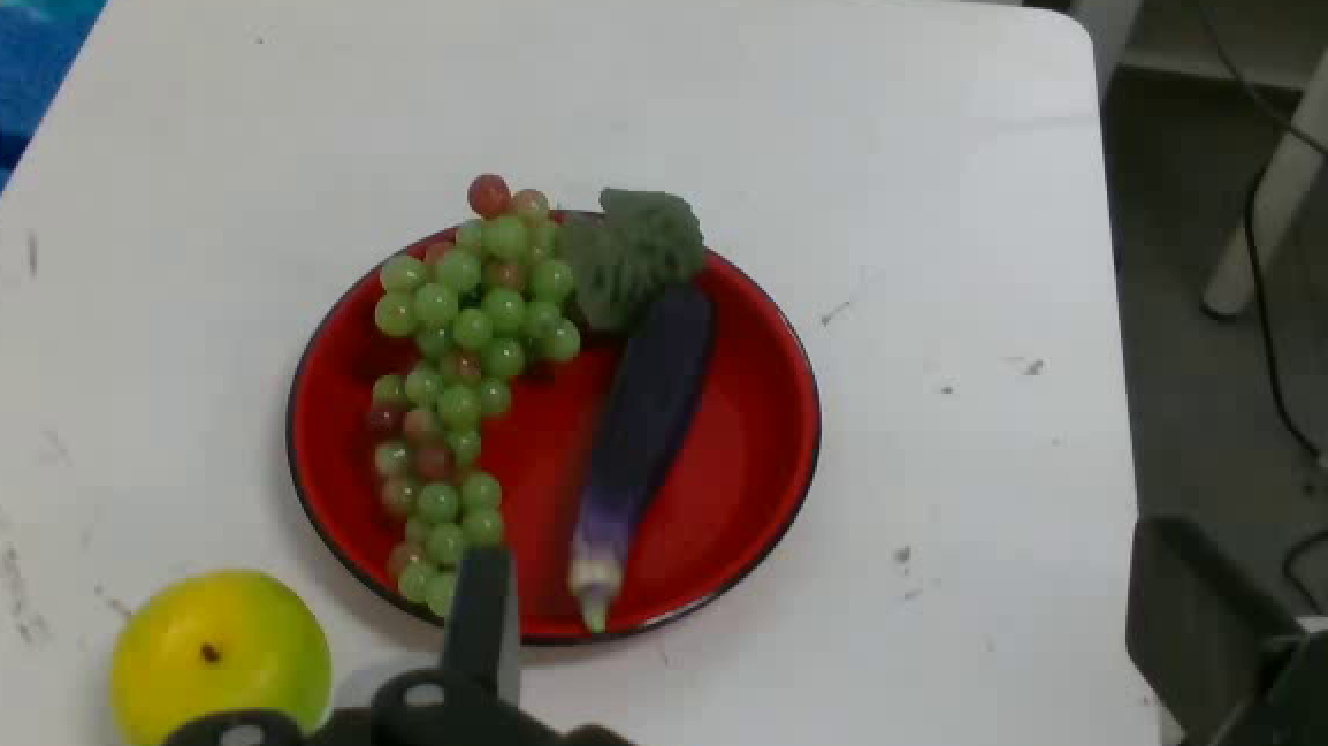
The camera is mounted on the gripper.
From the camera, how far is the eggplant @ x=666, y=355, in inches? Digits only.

25.6

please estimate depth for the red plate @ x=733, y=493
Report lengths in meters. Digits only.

0.642

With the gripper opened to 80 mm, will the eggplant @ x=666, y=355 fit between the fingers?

Yes.

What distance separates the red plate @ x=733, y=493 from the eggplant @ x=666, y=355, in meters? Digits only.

0.071

